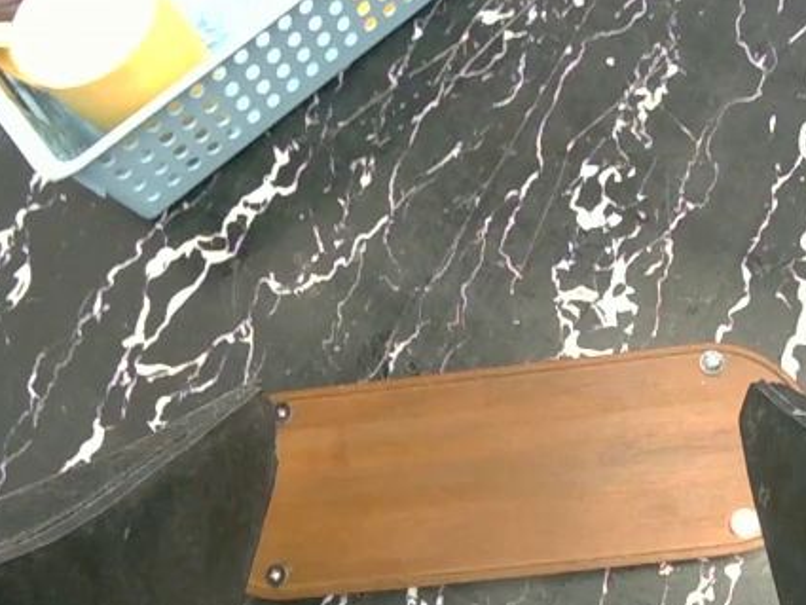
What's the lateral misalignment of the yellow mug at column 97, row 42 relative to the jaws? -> Left: 0.206 metres.
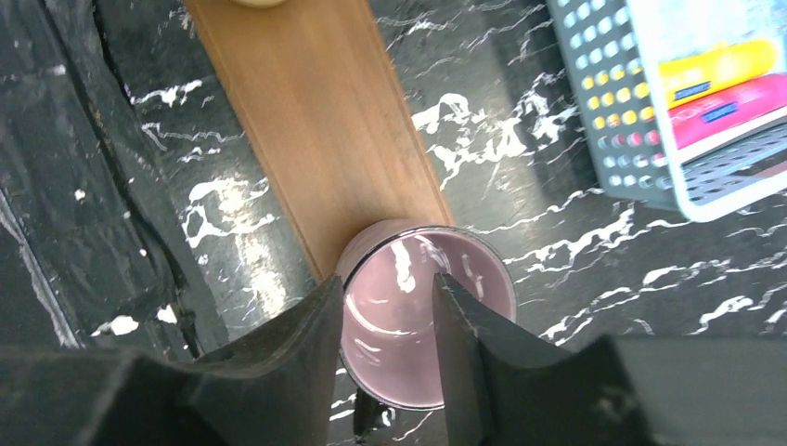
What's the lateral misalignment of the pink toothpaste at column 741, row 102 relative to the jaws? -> Right: 0.265 metres.
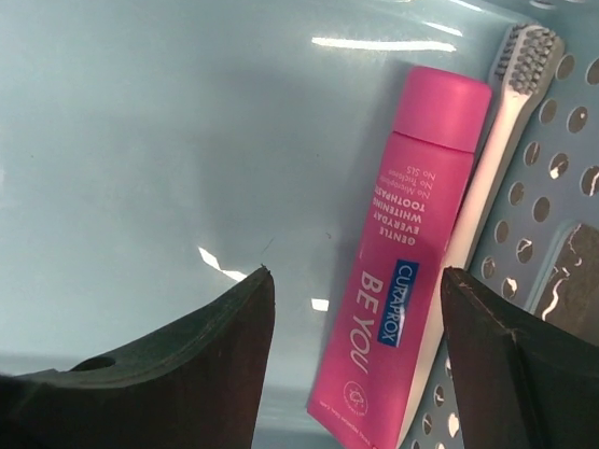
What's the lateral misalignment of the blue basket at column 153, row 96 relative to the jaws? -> Left: 0.066 metres.
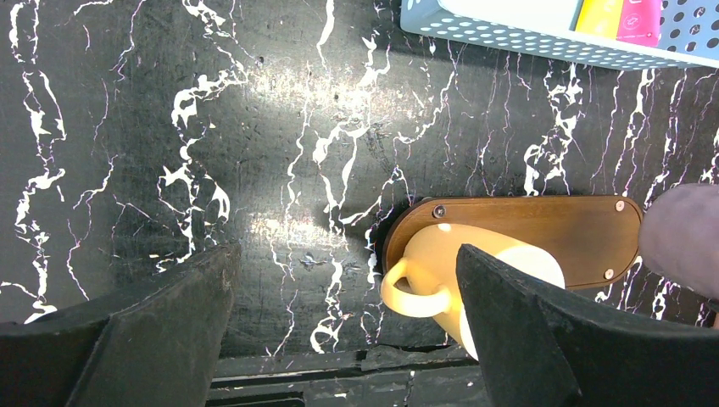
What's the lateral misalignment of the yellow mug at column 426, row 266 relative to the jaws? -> Right: 0.053 metres.
